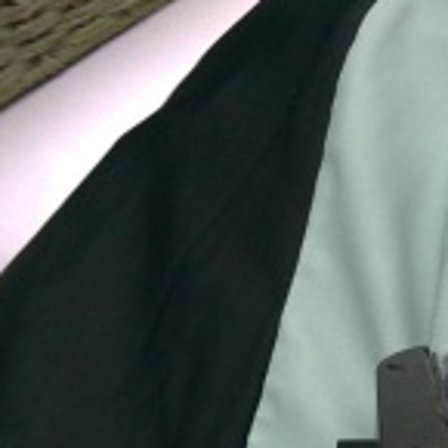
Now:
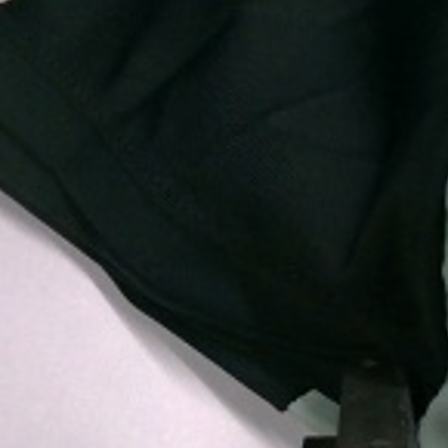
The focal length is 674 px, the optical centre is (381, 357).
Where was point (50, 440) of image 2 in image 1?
out of view
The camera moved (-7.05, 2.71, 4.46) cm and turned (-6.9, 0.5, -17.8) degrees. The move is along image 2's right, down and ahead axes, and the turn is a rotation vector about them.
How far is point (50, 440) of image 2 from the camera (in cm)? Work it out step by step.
In image 1: out of view, so can't triangulate
Depth: about 11.2 cm
